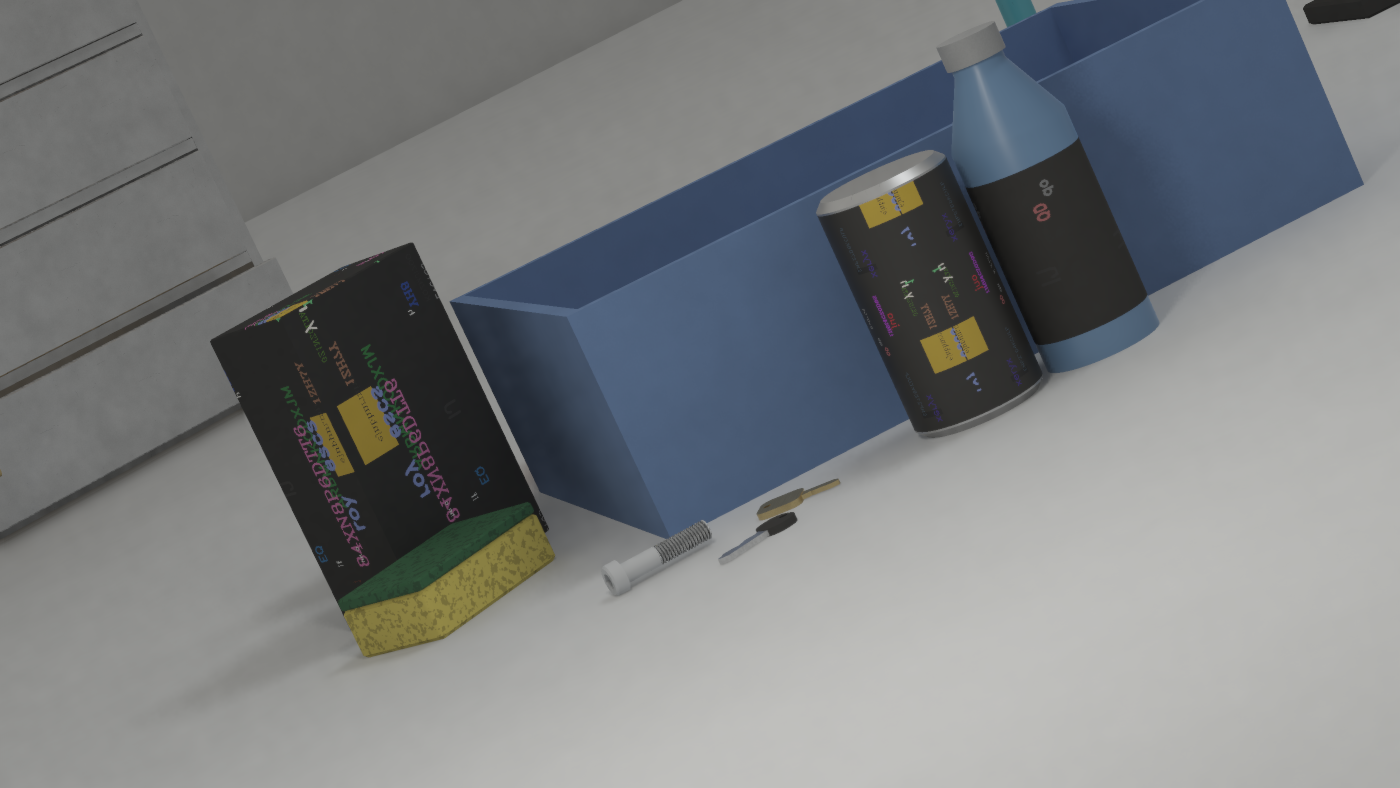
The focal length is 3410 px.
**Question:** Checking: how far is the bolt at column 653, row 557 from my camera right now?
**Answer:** Roughly 1.58 m.

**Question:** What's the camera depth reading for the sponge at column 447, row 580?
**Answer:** Roughly 1.67 m.

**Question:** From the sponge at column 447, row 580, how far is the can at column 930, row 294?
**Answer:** Roughly 0.28 m.

